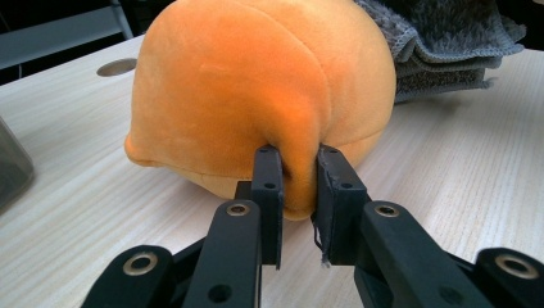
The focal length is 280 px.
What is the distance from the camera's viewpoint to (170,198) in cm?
16.8

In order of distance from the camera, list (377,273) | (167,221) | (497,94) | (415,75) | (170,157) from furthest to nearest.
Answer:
(497,94), (415,75), (167,221), (170,157), (377,273)

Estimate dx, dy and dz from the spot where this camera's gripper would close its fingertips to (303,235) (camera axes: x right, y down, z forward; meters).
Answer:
(0.006, 0.034, 0.029)

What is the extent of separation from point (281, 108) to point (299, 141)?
0.012 m

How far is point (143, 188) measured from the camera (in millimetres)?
176

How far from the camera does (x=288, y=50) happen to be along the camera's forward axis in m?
0.086

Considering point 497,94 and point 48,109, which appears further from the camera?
point 48,109

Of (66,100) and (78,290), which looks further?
(66,100)

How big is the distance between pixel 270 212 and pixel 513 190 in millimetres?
155

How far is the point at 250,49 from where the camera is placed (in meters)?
0.086

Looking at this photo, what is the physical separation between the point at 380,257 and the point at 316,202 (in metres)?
0.036

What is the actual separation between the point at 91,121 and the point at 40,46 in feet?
5.916

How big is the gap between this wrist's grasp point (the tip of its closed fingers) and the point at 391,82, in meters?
0.064

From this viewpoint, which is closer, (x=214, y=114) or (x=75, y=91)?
(x=214, y=114)

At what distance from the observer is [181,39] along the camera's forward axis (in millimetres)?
89

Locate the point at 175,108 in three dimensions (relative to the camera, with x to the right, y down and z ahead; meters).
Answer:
(-0.034, -0.016, 0.097)

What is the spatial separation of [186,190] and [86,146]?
0.342ft

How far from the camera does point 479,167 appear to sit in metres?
0.167

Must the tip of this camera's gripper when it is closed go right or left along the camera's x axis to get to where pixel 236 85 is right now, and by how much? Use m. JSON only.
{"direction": "left", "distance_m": 0.021}

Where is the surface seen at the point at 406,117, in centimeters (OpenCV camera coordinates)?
(10.2, -2.8, 21.0)

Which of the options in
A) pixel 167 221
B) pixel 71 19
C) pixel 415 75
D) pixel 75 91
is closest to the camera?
pixel 167 221

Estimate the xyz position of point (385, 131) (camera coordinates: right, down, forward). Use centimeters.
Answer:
(8.2, -1.6, 20.0)

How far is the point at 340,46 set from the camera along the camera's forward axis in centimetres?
10.8

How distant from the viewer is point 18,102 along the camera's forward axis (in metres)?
0.283

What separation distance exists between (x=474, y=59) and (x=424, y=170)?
80 mm

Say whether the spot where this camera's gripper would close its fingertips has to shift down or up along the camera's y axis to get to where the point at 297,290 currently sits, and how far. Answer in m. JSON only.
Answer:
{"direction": "down", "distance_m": 0.053}

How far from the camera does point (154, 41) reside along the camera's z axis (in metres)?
0.095
